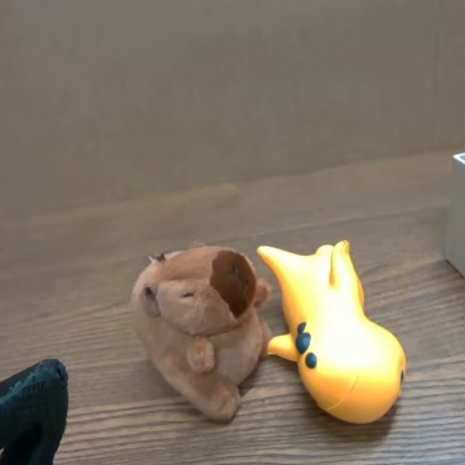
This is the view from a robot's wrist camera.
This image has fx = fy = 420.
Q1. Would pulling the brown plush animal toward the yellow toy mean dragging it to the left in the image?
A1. No.

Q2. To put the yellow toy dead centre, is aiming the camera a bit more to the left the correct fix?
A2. No.

